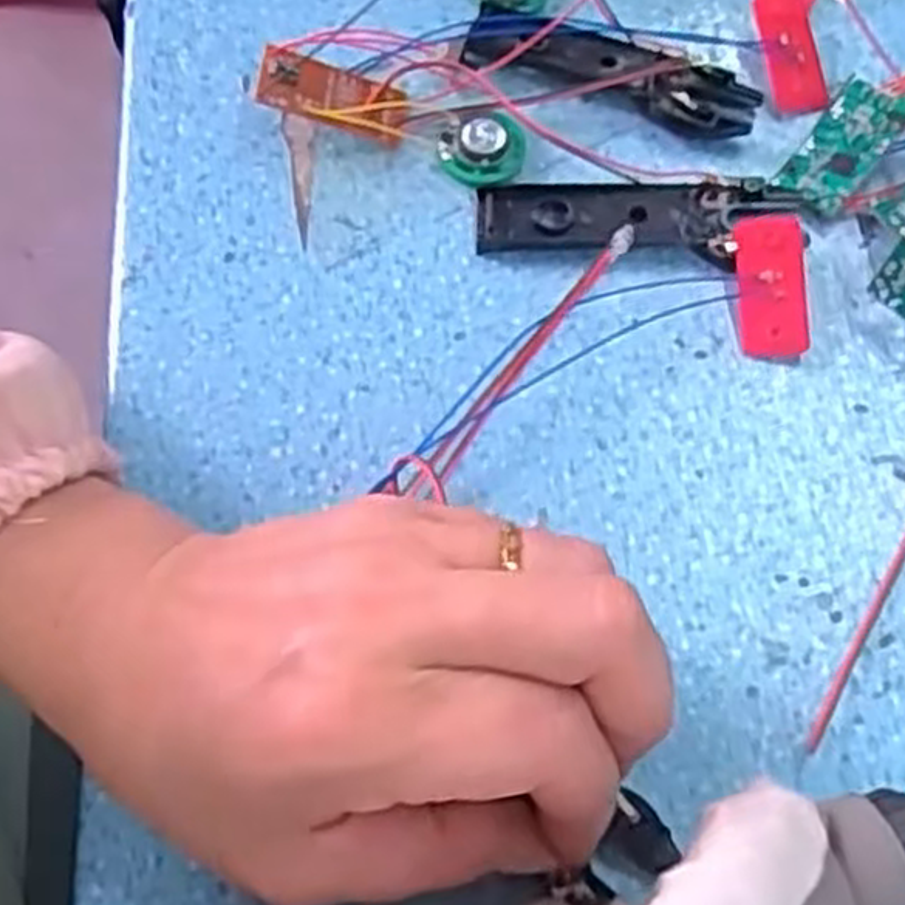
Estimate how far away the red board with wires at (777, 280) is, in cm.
32.0
